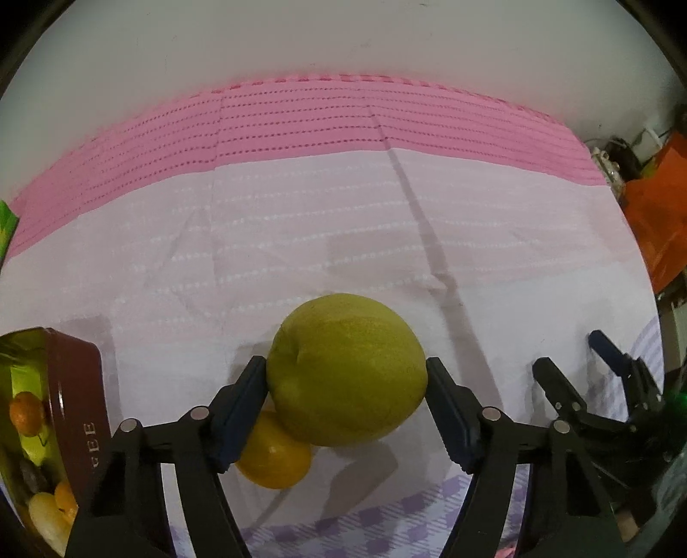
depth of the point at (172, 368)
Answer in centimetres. 12.3 centimeters
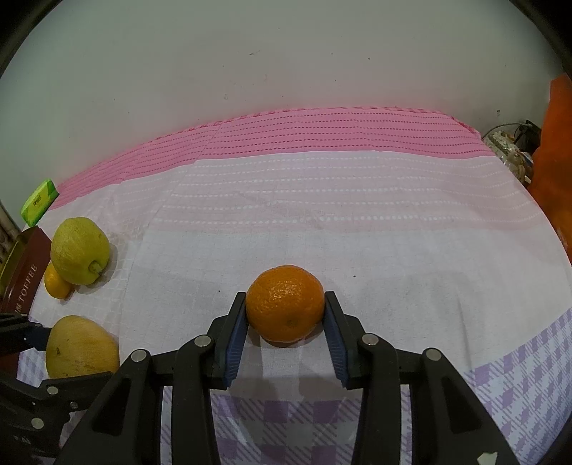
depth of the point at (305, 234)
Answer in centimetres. 18.2 centimeters
